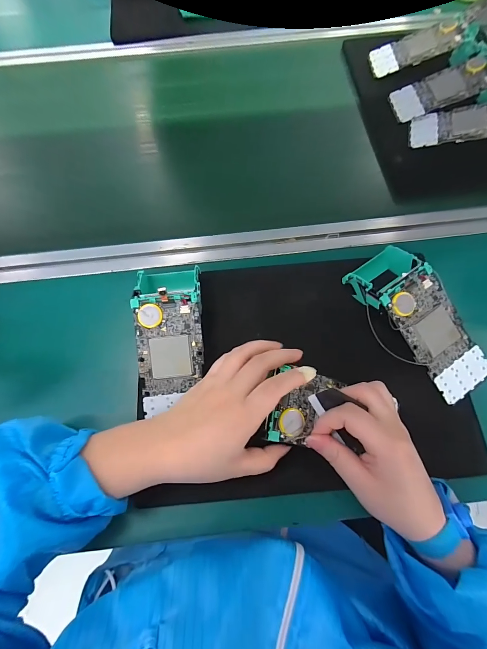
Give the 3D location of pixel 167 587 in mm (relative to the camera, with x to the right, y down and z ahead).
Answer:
(-52, 179, 206)

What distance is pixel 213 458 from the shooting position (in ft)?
0.834

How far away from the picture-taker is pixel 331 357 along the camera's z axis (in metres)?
0.355

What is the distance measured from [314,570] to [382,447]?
115mm

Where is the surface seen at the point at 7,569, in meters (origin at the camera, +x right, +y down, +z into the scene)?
(-0.161, 0.167, 0.206)

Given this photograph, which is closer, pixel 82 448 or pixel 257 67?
pixel 82 448

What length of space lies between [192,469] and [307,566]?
12.1cm

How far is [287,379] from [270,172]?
0.459 m

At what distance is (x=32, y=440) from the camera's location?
0.255 meters

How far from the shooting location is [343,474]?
250 millimetres

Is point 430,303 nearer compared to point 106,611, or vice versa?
point 106,611

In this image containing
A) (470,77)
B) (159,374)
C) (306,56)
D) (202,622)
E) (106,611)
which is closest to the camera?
(202,622)

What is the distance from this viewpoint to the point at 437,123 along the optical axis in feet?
1.418

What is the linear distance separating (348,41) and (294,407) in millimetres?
620

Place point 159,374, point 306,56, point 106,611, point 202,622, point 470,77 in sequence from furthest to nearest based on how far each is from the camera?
point 306,56 → point 470,77 → point 159,374 → point 106,611 → point 202,622

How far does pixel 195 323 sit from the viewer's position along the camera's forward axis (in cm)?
31.1

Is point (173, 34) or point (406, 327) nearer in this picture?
point (406, 327)

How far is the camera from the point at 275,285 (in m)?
0.369

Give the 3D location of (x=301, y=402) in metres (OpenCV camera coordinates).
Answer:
(0.054, 0.072, 0.282)

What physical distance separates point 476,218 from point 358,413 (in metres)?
0.303

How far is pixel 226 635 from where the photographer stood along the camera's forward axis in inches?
7.12

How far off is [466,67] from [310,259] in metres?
0.378

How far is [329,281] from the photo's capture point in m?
0.363
